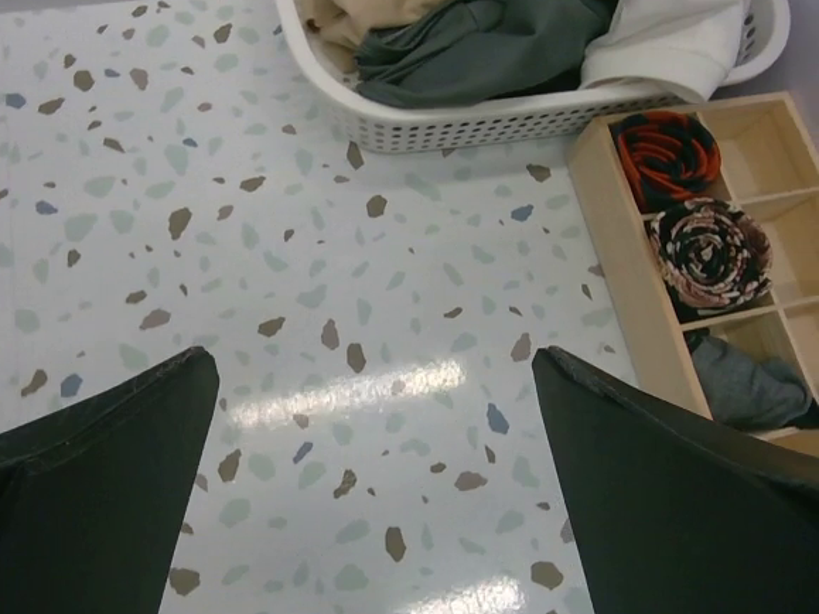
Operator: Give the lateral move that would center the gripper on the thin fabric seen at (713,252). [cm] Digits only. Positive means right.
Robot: 21.7
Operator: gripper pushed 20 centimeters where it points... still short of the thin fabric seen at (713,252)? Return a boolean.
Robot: False
